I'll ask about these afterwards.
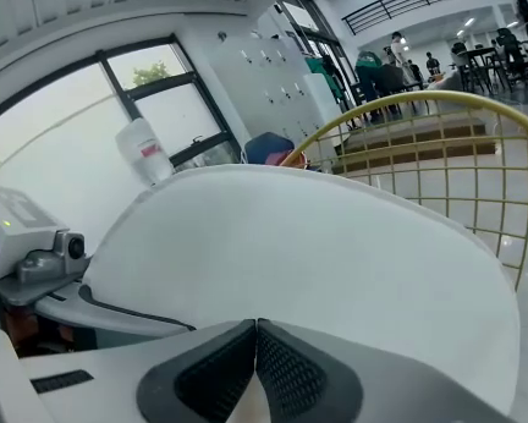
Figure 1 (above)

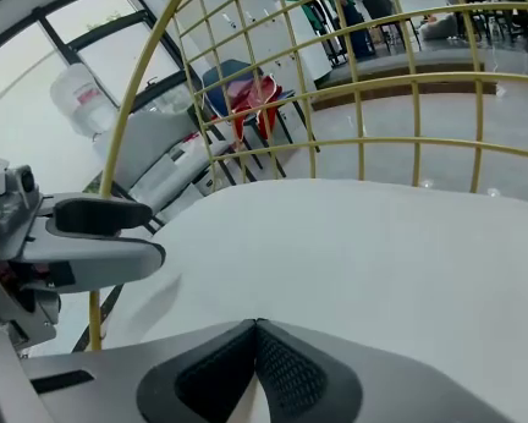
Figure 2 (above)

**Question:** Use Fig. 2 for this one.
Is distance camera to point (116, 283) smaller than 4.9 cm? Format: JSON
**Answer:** {"estimate": false}

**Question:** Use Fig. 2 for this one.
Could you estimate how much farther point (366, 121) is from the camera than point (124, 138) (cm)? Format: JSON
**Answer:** {"estimate_cm": 48}

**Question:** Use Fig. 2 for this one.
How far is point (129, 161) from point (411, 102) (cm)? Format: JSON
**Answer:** {"estimate_cm": 198}

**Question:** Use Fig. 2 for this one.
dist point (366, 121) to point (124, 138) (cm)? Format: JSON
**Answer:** {"estimate_cm": 157}

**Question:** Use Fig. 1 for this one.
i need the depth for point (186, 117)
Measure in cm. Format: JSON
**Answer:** {"estimate_cm": 185}

